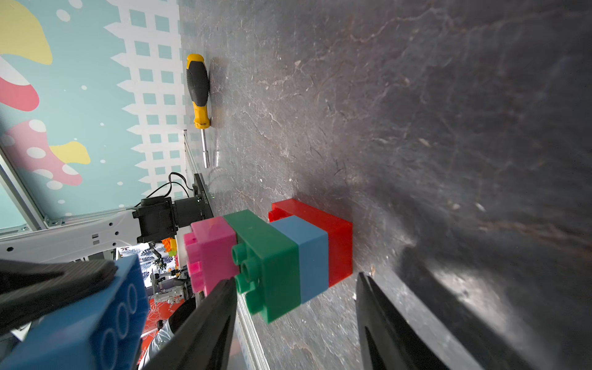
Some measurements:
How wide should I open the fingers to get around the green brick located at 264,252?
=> 2.8 cm
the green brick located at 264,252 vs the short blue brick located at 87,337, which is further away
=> The green brick
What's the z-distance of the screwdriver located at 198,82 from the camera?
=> 32.5 cm
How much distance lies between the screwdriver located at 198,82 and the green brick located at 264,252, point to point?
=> 31.7 cm
